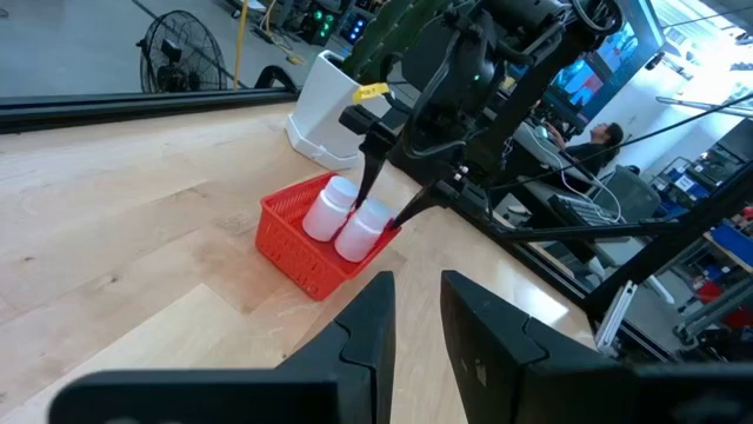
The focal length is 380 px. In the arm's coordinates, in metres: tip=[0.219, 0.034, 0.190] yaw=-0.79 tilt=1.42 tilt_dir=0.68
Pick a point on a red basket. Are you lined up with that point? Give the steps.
Red basket: pixel (307, 258)
Where the gripper would land if lowered straight down: below the image
Offset right in the image ≈ 0.013 m
Offset up in the image ≈ 0.198 m
Image right, in the arm's axes = (cos(yaw), sin(yaw)) = (cos(-0.79), sin(-0.79)) = (0.704, -0.710)
Image up, in the arm's axes = (-sin(yaw), cos(yaw)) = (0.710, 0.704)
Move = offset right × image right + offset up × image up = 0.013 × (0.704, -0.710) + 0.198 × (0.710, 0.704) = (0.150, 0.130) m
New position = tip + move = (0.219, 0.034) + (0.150, 0.130) = (0.369, 0.164) m
Length of the move = √(0.150² + 0.130²) = 0.198 m
Lined up (within 0.02 m)? 0.198 ≥ 0.02, so no
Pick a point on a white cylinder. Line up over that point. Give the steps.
White cylinder: pixel (325, 217)
Where the gripper would land if lowered straight down: below the image
Offset right in the image ≈ 0.021 m
Offset up in the image ≈ 0.281 m
Image right, in the arm's axes = (cos(yaw), sin(yaw)) = (cos(-0.79), sin(-0.79)) = (0.704, -0.710)
Image up, in the arm's axes = (-sin(yaw), cos(yaw)) = (0.710, 0.704)
Move = offset right × image right + offset up × image up = 0.021 × (0.704, -0.710) + 0.281 × (0.710, 0.704) = (0.214, 0.183) m
New position = tip + move = (0.219, 0.034) + (0.214, 0.183) = (0.433, 0.217) m
Length of the move = √(0.214² + 0.183²) = 0.282 m
Lined up before the move (within 0.02 m)? 0.282 ≥ 0.02, so no
